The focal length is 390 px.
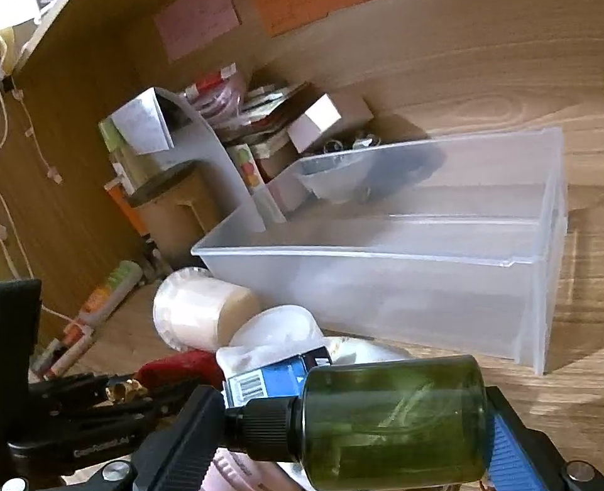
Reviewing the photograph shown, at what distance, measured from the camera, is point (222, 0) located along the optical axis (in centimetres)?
43.7

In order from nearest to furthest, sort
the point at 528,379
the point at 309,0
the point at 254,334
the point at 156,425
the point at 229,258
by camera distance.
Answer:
the point at 528,379 < the point at 156,425 < the point at 254,334 < the point at 229,258 < the point at 309,0

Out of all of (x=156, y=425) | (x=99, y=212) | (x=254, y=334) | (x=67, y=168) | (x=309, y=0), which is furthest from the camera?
(x=99, y=212)

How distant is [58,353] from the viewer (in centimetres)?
41.9

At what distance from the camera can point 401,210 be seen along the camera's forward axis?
0.37 meters

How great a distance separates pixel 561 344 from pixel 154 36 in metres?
0.64

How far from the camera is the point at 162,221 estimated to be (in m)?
0.42

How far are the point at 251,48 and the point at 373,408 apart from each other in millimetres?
489

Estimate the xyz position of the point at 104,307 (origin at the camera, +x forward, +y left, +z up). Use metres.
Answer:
(0.458, 0.260, -0.072)

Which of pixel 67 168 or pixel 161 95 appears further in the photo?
pixel 67 168

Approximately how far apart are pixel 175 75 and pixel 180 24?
8.7 cm

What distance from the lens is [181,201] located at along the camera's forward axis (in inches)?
15.87

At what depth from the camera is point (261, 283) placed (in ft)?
0.92

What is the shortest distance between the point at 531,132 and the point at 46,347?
23.42 inches

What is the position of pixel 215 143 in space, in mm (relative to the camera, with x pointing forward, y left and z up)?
(418, 97, 115)

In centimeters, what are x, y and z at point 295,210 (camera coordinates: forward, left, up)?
(39.9, 0.7, 3.6)

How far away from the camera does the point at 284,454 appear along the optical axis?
98mm

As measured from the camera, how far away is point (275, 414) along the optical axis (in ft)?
0.34

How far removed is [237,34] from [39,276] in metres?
0.41

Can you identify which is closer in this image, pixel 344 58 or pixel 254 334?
pixel 254 334

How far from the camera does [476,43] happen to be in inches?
13.30

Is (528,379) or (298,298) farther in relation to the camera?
(298,298)

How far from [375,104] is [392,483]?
0.42 m
